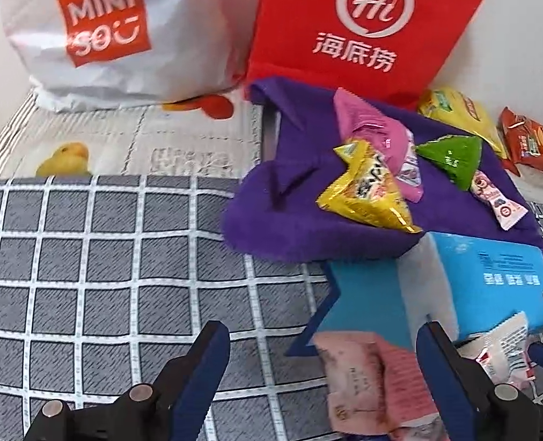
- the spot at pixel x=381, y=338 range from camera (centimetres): 21
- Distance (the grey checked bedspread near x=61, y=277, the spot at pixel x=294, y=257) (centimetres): 18
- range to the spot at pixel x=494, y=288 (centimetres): 20
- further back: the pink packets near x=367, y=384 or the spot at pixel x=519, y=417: pink packets near x=367, y=384
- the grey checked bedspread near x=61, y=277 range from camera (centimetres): 20
